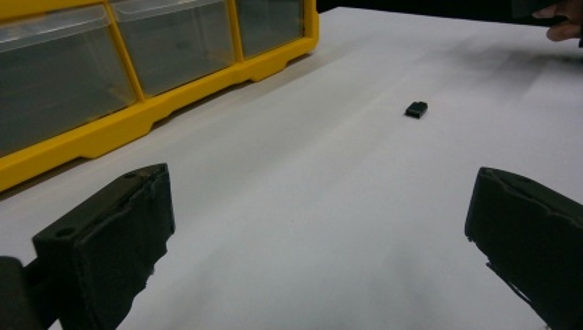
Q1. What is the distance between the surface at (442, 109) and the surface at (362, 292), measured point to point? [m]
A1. roughly 0.211 metres

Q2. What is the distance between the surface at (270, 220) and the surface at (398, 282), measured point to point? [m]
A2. roughly 0.080 metres

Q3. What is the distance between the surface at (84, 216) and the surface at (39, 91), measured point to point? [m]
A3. roughly 0.219 metres

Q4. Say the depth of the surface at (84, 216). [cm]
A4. roughly 6.1 centimetres

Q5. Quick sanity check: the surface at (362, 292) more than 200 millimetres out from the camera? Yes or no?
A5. no

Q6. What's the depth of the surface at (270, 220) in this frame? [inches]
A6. roughly 7.4 inches

